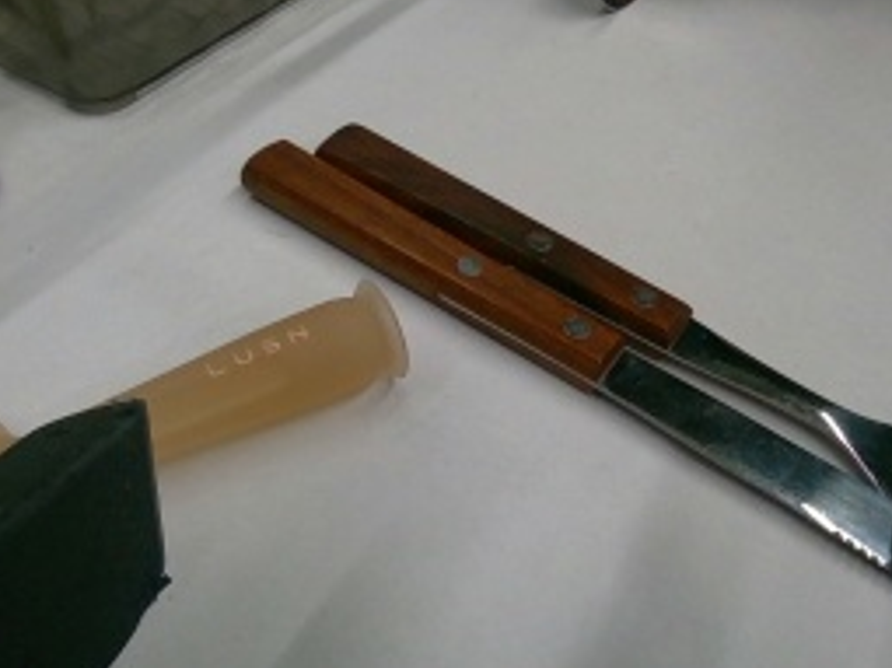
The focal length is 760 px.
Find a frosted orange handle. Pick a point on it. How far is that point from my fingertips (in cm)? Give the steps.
Where the fingertips would meet: pixel (523, 428), depth: about 11.4 cm
Frosted orange handle: pixel (306, 361), depth: about 14.2 cm
Ahead = object depth - fingertip depth = 14.2 - 11.4 = 2.8 cm
Right of the fingertips: about -3.8 cm
Down from the fingertips: about -1.0 cm
Straight-line distance = sqrt(ahead^2 + right^2 + down^2) = sqrt(2.8^2 + (-3.8)^2 + (-1.0)^2) = 4.8 cm
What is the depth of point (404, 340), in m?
0.155
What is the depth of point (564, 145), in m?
0.215
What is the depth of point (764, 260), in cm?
19.5
